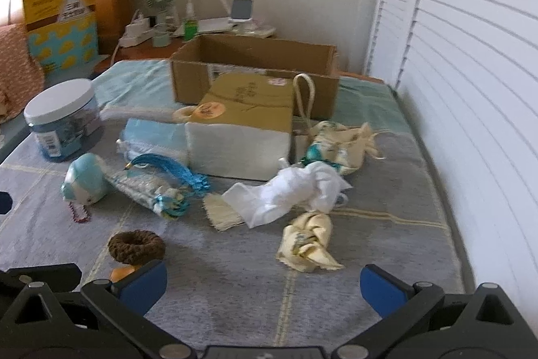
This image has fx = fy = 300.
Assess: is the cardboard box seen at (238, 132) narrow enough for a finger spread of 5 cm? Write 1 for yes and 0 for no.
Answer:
0
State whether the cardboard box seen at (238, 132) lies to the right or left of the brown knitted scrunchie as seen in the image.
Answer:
Right
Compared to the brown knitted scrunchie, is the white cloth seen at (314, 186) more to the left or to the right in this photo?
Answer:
Right
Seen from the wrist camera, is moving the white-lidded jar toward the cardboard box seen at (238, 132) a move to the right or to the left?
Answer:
Right
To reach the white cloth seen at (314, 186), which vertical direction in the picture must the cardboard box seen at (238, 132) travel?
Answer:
Down
